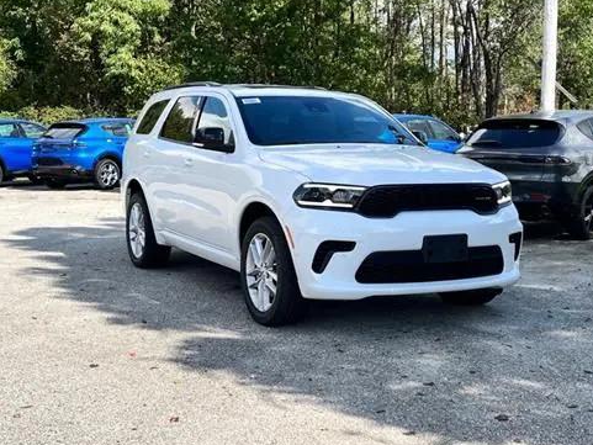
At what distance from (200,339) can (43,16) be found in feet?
105

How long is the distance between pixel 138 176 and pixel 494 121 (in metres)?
4.81

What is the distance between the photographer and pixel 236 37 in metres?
33.8

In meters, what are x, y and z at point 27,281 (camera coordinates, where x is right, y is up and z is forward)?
(-2.70, -0.59, 8.45)

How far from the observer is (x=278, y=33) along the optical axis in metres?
32.8

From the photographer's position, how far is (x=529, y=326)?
622cm

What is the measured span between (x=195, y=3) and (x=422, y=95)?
35.3 feet

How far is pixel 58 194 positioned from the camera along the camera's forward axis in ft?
62.0

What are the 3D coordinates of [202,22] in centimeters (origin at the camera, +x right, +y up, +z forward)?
(-400, 853, 3531)

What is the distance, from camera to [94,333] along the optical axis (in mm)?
6347

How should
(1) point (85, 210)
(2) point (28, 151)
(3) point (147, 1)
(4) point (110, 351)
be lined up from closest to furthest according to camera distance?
(4) point (110, 351), (1) point (85, 210), (2) point (28, 151), (3) point (147, 1)

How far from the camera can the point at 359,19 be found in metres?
36.1

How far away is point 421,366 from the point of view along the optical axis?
523 centimetres

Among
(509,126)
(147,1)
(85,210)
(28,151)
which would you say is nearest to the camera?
(509,126)

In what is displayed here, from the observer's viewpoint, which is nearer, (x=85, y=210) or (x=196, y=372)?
(x=196, y=372)

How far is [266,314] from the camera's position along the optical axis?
6.27 meters

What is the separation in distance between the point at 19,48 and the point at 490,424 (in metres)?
36.0

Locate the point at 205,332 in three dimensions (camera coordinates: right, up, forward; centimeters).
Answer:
(-68, -83, 628)

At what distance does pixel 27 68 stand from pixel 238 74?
400 inches

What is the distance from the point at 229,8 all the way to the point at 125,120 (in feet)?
44.6

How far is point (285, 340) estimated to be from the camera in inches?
234

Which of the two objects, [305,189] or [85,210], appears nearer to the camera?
[305,189]
